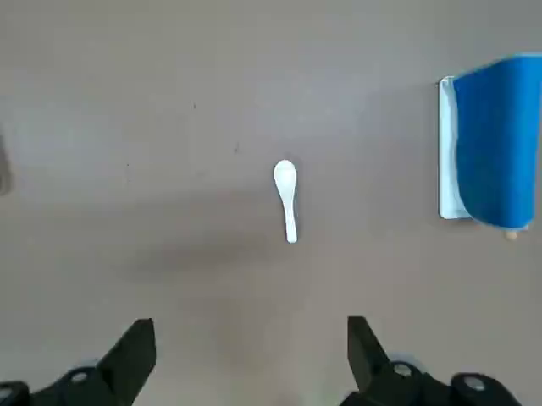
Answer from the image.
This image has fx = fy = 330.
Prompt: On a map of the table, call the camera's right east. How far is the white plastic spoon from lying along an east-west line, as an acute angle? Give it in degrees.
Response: 88

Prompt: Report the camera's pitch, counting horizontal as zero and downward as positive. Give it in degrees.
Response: 80

